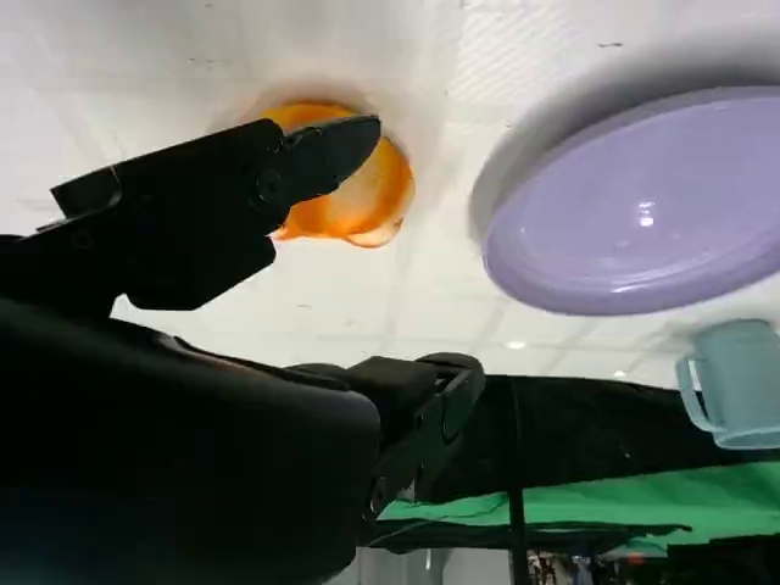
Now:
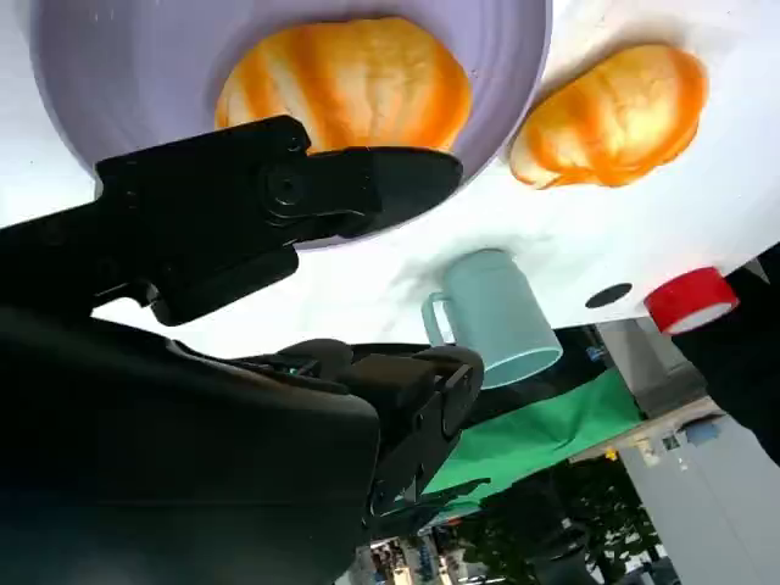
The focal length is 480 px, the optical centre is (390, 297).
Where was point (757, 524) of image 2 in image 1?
out of view
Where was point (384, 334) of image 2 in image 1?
[621, 374]
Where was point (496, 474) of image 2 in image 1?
[700, 524]
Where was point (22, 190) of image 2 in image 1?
[420, 264]
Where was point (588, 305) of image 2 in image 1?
out of view
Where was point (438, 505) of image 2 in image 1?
[624, 537]
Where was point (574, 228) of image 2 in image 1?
out of view
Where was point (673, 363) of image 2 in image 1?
out of view
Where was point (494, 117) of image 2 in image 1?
out of view
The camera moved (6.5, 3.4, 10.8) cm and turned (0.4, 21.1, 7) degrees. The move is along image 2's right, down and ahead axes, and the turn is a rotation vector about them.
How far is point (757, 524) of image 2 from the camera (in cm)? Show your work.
Match in image 1: out of view, so can't triangulate
Depth ≈ 194.3 cm
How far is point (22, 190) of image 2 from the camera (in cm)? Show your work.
Match in image 1: (420, 264)
Lens distortion: small
Without the rotation = (420, 264) rotated by (-0.4, -21.1, -7) degrees = (235, 274)
Parallax in x = 235 - 22 = 213 px
Pixels from centre = 235 - 390 = -155 px
Depth = (focal length × move right - pixels from centre × move ahead) / parallax = (480 × 6.5 - (-155) × 10.8) / 213 = (3120 - (-1674)) / 213 = 4794 / 213 = 22.5 cm
